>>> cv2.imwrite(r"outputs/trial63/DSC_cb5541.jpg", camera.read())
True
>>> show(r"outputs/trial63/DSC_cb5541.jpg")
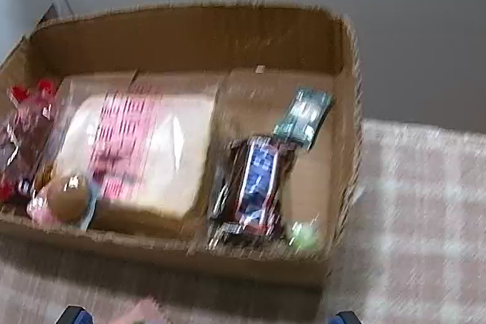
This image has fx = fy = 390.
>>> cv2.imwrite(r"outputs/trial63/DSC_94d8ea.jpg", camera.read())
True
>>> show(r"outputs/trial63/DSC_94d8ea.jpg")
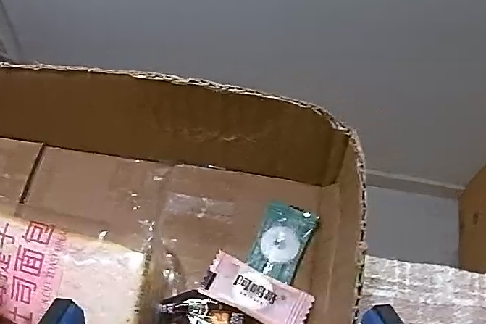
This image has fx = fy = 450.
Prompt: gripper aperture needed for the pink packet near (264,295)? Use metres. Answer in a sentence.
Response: The width across the pink packet near (264,295) works out to 0.020 meters.

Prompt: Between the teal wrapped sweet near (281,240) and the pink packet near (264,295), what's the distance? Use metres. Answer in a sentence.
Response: From the teal wrapped sweet near (281,240) to the pink packet near (264,295) it is 0.029 meters.

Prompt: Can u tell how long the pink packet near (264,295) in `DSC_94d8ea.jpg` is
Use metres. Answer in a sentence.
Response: The longest measurement of the pink packet near (264,295) in `DSC_94d8ea.jpg` is around 0.049 meters.

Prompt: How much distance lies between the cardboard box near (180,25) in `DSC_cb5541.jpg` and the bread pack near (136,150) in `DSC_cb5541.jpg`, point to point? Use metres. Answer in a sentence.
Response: The vector from the cardboard box near (180,25) in `DSC_cb5541.jpg` to the bread pack near (136,150) in `DSC_cb5541.jpg` has a length of 0.109 meters.

